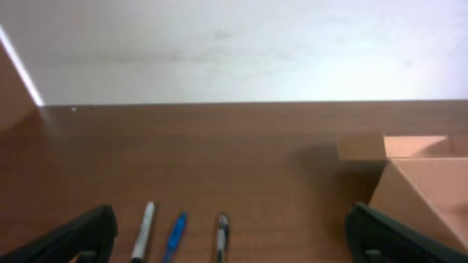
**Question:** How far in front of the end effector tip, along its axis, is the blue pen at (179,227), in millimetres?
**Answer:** Still 152 mm.

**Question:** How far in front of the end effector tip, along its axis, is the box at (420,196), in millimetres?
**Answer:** Still 107 mm.

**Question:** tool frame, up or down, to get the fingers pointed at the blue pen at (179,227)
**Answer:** It's down in the gripper's frame.

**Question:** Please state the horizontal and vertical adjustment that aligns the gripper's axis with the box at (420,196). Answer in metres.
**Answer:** Move the gripper 0.18 m right and 0.08 m down.

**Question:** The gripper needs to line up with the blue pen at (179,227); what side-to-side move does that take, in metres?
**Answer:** Looks like 0.07 m left.

